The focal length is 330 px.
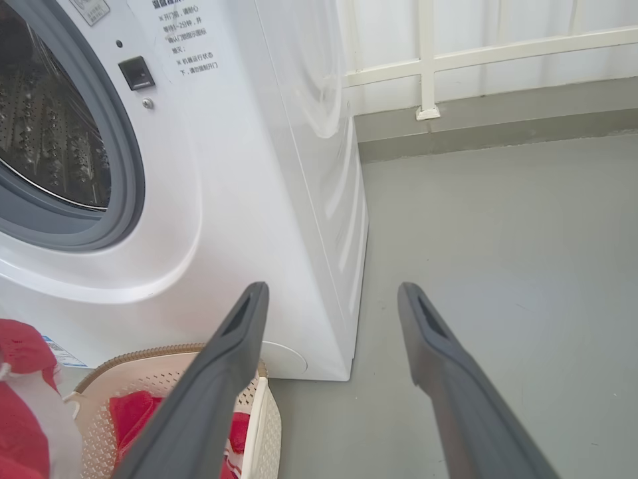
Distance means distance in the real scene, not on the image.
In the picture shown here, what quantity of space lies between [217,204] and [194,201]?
0.030 m

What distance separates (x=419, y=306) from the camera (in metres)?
0.086

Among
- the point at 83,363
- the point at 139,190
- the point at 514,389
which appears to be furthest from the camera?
the point at 83,363

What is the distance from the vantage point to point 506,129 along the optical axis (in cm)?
87.9

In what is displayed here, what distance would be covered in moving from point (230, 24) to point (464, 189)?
0.728 metres

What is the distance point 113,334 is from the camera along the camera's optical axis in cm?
47.9

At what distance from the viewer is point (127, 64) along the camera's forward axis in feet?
0.784

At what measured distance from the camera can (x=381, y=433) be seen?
0.409m

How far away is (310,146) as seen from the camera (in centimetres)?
33.5

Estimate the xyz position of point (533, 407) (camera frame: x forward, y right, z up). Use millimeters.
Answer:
(389, 266, -208)

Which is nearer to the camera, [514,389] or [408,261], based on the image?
[514,389]

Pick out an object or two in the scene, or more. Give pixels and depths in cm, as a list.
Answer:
- low grey kerb [562,112]: 84.0 cm
- white railing [529,46]: 84.4 cm

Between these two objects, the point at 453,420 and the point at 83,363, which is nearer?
the point at 453,420

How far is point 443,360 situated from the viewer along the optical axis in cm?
7.0

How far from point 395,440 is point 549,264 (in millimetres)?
402

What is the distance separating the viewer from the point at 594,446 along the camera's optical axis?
341mm

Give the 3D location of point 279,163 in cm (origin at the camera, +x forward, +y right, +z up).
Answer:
(25.7, -3.1, 5.9)

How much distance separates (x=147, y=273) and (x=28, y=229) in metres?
0.154
